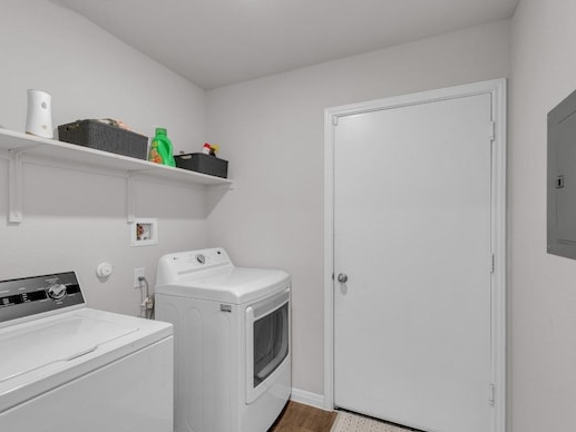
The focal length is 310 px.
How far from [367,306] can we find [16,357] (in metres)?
1.75

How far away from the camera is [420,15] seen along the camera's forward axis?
5.56 feet

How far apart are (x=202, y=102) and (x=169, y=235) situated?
1.17 m

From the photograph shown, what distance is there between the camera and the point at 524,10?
58.9 inches

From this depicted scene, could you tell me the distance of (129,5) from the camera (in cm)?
160

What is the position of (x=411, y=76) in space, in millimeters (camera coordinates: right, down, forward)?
(773, -874, 1936)

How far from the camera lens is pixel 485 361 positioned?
5.71ft

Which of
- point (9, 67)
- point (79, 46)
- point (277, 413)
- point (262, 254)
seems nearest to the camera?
point (9, 67)

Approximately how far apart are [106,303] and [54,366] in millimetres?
973

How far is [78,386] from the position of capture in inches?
36.3

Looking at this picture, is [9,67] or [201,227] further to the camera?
[201,227]

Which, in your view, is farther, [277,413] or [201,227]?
[201,227]

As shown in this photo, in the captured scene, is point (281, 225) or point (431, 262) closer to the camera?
point (431, 262)

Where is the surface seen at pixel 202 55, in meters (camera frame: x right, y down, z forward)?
(-0.59, -1.10, 2.10)

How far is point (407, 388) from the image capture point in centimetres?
191

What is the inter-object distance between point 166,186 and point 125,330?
4.09 ft

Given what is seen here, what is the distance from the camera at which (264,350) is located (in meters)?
1.88

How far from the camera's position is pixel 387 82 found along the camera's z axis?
2.00 metres

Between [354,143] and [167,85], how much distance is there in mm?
1431

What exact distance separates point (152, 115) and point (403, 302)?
2090 millimetres

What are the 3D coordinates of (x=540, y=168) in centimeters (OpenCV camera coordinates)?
(103, -19, 127)

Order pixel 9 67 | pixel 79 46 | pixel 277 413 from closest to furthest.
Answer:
pixel 9 67 → pixel 79 46 → pixel 277 413

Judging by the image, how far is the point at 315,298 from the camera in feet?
7.15
